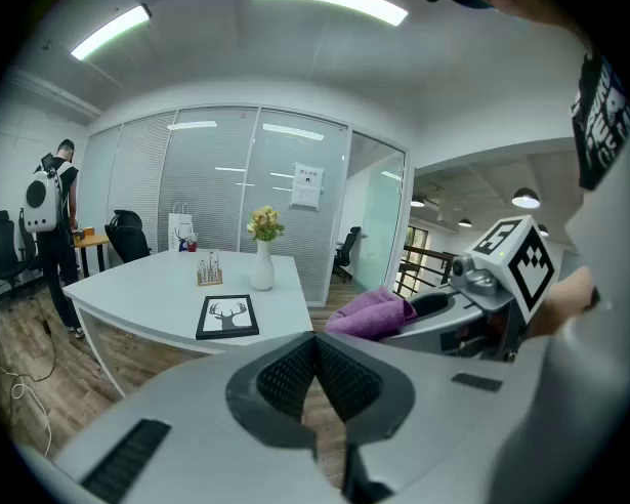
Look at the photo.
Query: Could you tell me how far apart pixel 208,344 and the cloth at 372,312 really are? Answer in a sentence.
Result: distance from pixel 208,344 to the cloth at 372,312 is roughly 0.37 m
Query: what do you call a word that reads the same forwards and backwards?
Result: it's called a palindrome.
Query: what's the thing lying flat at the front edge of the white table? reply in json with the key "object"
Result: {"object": "black-framed picture of a deer head"}
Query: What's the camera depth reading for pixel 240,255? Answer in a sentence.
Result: Pixel 240,255 appears at a camera distance of 1.12 m.
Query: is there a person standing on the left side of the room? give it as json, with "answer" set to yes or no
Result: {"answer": "yes"}
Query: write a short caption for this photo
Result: a robot gripper facing an office table
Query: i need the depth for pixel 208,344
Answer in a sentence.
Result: Pixel 208,344 has a depth from the camera of 0.28 m.
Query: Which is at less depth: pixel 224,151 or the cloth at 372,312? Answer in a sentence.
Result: For pixel 224,151 versus the cloth at 372,312, closer to the camera is the cloth at 372,312.
